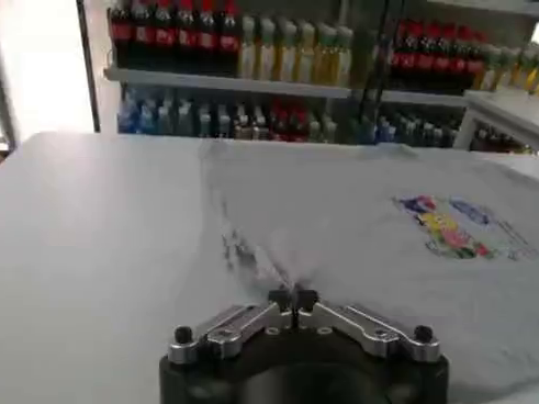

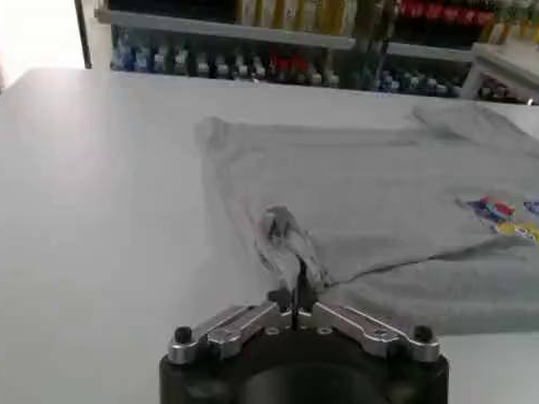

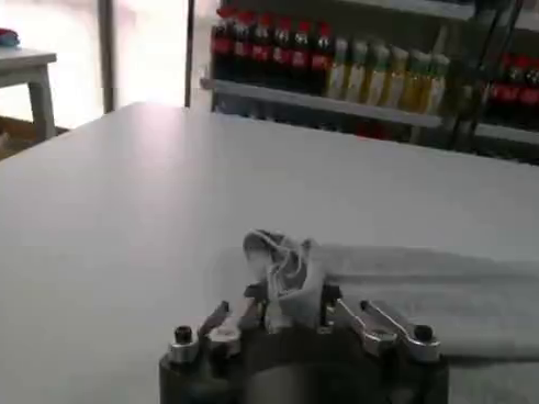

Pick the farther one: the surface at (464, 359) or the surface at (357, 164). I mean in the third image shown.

The surface at (357, 164).

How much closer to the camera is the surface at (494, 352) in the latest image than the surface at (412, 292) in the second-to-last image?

5.6 centimeters.

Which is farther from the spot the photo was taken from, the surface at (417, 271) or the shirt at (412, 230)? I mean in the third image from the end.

The shirt at (412, 230).

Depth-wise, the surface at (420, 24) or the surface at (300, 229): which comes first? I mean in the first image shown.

The surface at (300, 229).

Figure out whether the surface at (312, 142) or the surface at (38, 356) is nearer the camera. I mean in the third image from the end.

The surface at (38, 356).

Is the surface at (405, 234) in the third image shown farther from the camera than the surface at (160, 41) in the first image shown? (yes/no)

No.

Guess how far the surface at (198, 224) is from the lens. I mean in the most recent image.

Approximately 26.5 centimeters.

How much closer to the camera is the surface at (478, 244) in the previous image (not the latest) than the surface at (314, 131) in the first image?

113.1 centimeters.

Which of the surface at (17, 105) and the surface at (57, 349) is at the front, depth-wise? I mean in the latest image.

The surface at (57, 349).

